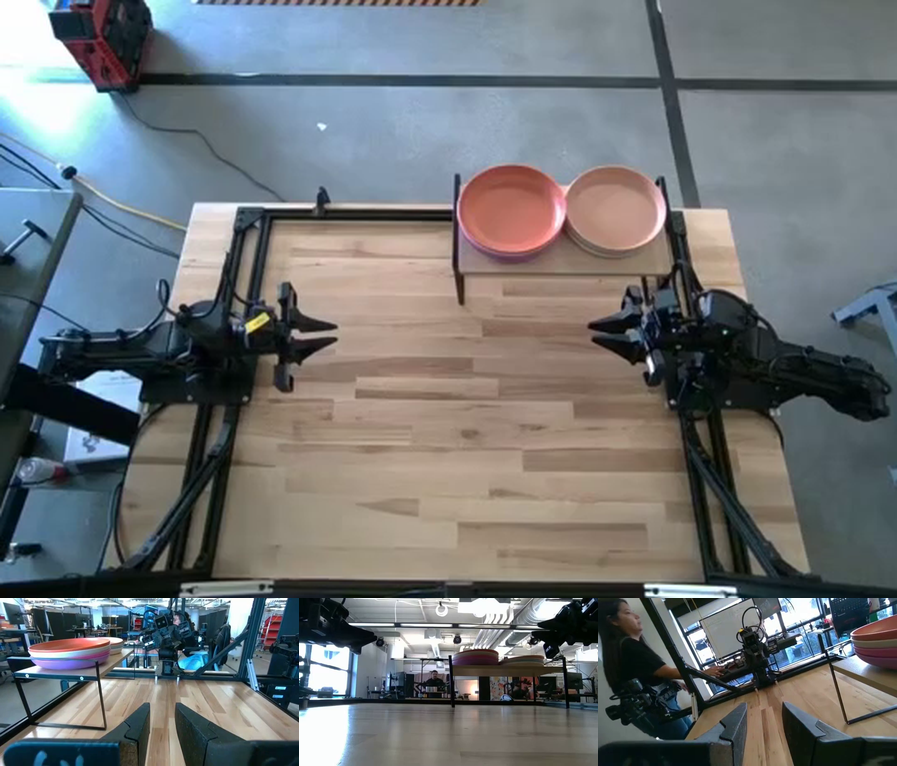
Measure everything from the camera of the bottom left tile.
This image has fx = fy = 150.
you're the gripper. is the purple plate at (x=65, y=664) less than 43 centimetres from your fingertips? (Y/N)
Y
